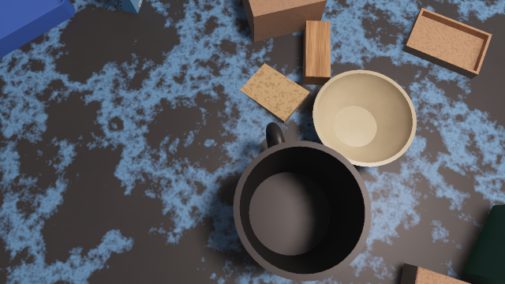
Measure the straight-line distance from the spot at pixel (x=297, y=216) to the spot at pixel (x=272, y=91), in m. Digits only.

0.14

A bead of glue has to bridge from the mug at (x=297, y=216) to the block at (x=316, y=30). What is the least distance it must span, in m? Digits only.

0.08

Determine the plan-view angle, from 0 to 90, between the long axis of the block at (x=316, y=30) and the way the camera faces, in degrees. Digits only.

6

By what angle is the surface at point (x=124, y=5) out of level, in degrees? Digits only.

90

